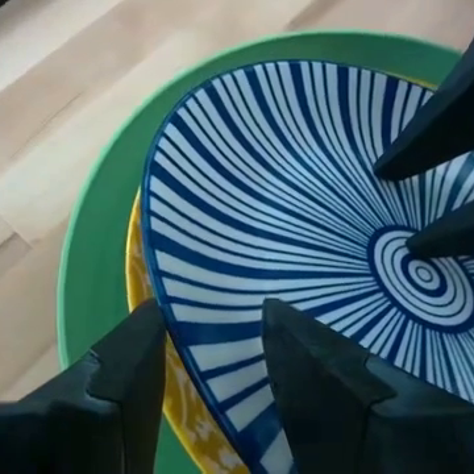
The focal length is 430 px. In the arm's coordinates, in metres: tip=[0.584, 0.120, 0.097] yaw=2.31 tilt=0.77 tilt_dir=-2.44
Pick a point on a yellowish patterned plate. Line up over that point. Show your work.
Yellowish patterned plate: pixel (181, 403)
Where the gripper would land: (207, 335)
Error right in the picture ≈ -0.009 m
Error up in the picture ≈ -0.020 m
Picture right, in the arm's axes = (cos(yaw), sin(yaw)) = (cos(2.31), sin(2.31)) = (-0.674, 0.739)
Picture up, in the arm's axes = (-sin(yaw), cos(yaw)) = (-0.739, -0.674)
Move = error right × picture right + error up × picture up = -0.009 × (-0.674, 0.739) + (-0.020) × (-0.739, -0.674) = (0.021, 0.007) m
Goal = tip + move = (0.584, 0.120) + (0.021, 0.007) = (0.605, 0.127) m
Distance to move = √(0.021² + 0.007²) = 0.022 m
Lined up already (within 0.02 m)? 0.022 ≥ 0.02, so no
